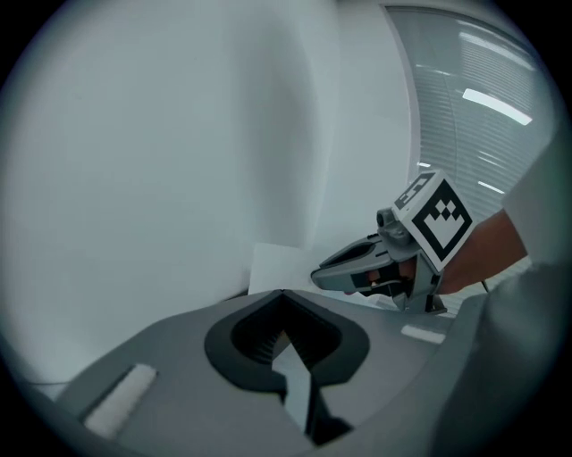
### Point (359,120) — depth? No need to be exact.
399 mm

### Tell me how far into the scene point (191,243) sits, measured from the camera. No need to be exact.
172 mm

### Please identify which of point (221,119) and point (284,186) is nearest the camera.
point (221,119)

